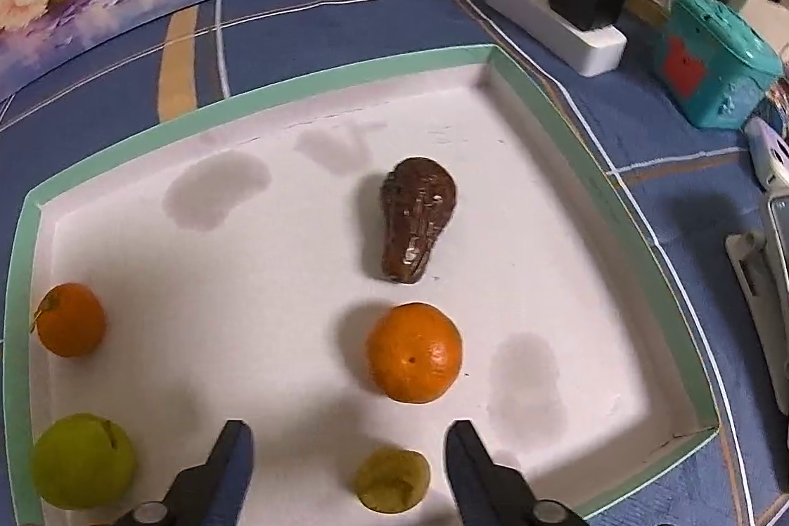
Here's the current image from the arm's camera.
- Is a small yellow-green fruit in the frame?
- yes
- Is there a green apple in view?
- yes
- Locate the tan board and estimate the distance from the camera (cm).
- I'd need a view that shows the tan board, and this one doesn't.
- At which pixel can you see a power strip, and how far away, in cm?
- (555,21), 22 cm
